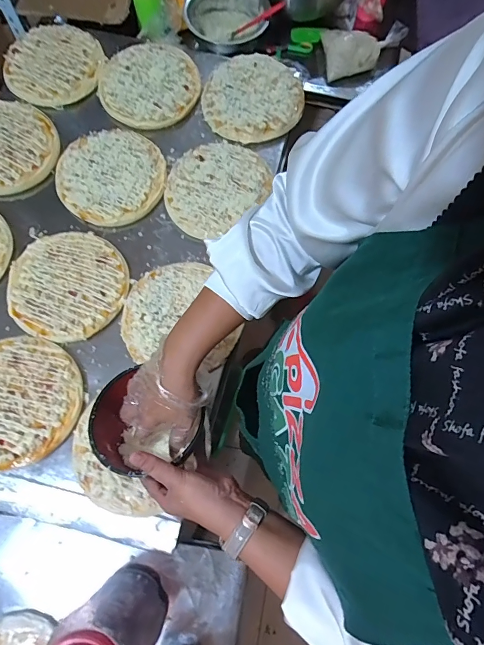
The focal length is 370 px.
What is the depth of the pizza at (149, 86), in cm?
77.6
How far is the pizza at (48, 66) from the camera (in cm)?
78.6
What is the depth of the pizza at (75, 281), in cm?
64.7
